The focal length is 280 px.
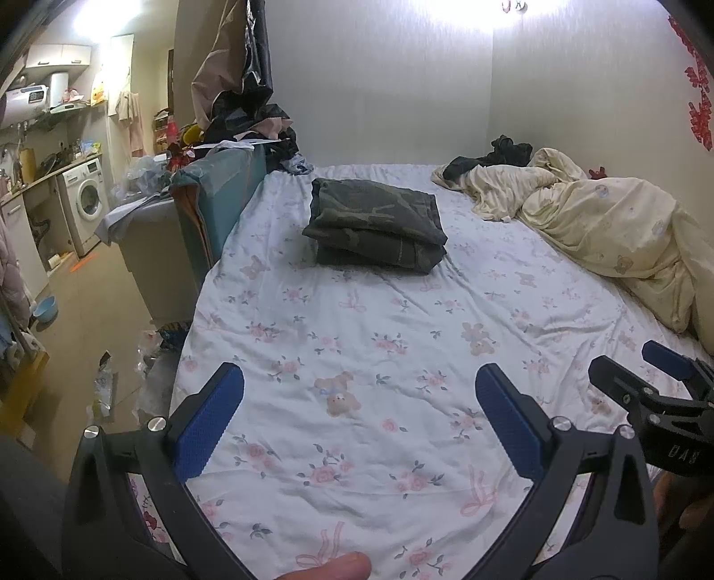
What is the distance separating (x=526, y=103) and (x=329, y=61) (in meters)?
1.18

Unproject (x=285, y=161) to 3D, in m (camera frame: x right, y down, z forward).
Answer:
(-0.366, -0.635, 1.259)

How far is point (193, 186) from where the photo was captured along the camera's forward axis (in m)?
0.41

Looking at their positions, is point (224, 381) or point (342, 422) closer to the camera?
point (224, 381)

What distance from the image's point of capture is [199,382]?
11.41 inches

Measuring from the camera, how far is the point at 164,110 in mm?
2149

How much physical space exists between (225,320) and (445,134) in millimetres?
1747

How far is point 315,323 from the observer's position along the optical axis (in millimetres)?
415

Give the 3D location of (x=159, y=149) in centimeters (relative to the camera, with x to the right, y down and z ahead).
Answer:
(-235.8, -162.3, 231.8)

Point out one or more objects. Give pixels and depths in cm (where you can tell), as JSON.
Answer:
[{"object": "washing machine", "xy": [85, 201]}, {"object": "teal box", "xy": [219, 196], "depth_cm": 50.6}, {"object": "rumpled cream duvet", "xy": [616, 228]}]

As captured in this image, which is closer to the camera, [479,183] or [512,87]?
[479,183]

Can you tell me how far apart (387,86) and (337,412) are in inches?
67.08

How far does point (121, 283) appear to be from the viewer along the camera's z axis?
46.94 inches

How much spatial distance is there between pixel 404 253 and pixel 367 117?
1296 mm

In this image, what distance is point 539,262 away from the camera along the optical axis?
608 millimetres

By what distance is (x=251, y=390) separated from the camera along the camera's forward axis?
0.30 metres

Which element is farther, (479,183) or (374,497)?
(479,183)

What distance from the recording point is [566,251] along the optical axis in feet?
2.13
